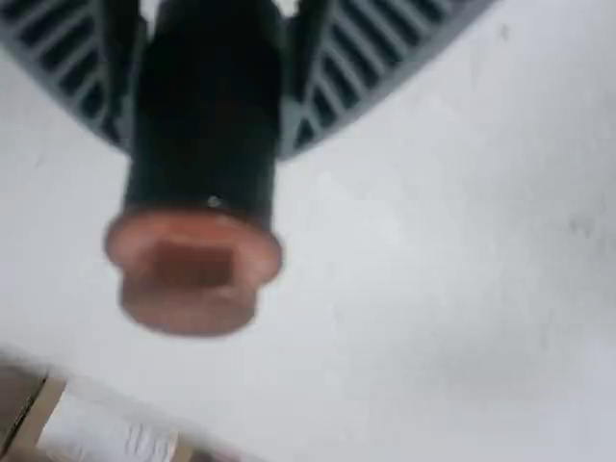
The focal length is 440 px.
What distance separates the surface at x=159, y=251 from the camera? In inches, please. Return JSON.
Answer:
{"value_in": 3.7}
What depth does the camera see the surface at x=168, y=246 at? In inches, please. Return JSON.
Answer:
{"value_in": 3.7}
What's the distance between the surface at x=159, y=251 and the surface at x=168, y=246? In inches, please. Return JSON.
Answer:
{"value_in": 0.1}
